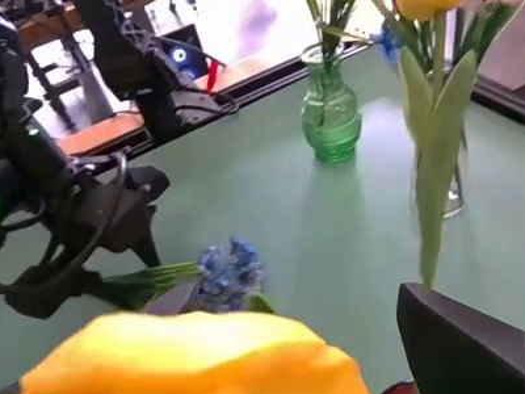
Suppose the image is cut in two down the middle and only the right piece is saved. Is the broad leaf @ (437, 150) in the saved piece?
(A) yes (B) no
(A)
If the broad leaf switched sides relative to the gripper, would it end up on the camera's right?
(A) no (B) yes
(A)
